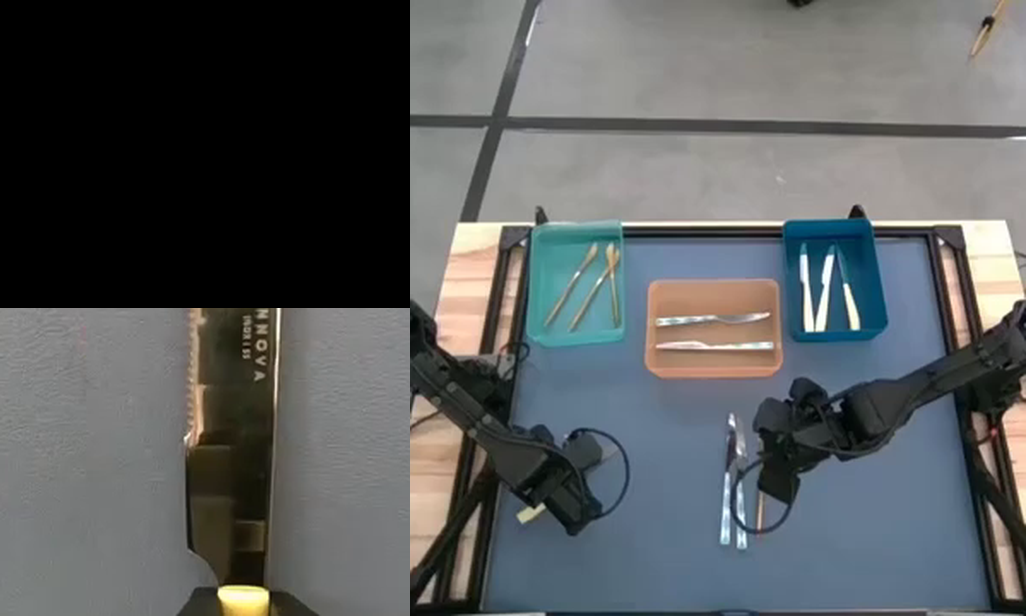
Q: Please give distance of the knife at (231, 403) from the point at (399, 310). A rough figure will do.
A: 0.03m
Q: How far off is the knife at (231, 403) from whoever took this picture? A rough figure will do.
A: 0.09m
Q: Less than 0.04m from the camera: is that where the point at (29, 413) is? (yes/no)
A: no
